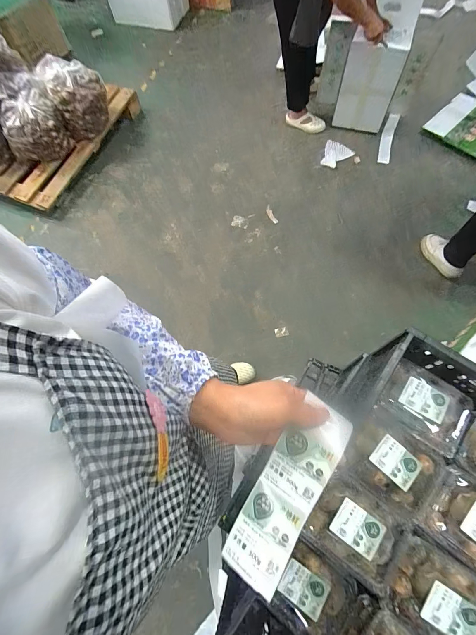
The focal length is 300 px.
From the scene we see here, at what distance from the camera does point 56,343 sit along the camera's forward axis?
0.639 ft

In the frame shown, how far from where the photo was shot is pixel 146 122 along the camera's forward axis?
2.397 m

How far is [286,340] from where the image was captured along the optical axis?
141.3cm

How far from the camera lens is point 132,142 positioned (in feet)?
7.304

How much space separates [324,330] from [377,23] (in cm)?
162.9

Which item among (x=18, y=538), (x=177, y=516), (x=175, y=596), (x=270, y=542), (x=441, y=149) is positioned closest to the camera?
(x=18, y=538)

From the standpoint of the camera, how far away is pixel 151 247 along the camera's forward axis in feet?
5.536

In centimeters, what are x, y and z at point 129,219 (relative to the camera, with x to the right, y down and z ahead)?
(-67.7, -61.3, 185.7)

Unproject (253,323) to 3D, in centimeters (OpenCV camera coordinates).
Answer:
(7.3, 2.7, 143.2)

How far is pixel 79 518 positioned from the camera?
181 millimetres

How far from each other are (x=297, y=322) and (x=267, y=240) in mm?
512

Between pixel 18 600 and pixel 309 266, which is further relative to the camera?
pixel 309 266

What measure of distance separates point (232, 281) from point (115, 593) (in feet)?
4.534

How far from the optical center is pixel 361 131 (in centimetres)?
203.5

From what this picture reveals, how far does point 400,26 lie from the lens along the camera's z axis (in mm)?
1644

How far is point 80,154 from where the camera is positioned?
203.8 cm

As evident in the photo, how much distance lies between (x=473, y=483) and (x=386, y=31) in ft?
7.592

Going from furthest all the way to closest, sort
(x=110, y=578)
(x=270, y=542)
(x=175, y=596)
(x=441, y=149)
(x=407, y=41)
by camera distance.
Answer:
(x=441, y=149) > (x=407, y=41) > (x=175, y=596) > (x=270, y=542) > (x=110, y=578)

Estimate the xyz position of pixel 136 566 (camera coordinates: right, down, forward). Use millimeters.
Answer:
(-69, 170, 203)

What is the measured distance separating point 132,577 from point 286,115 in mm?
2516

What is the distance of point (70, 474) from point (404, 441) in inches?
23.46

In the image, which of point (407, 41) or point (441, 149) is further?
point (441, 149)

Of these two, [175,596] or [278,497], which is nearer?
[278,497]
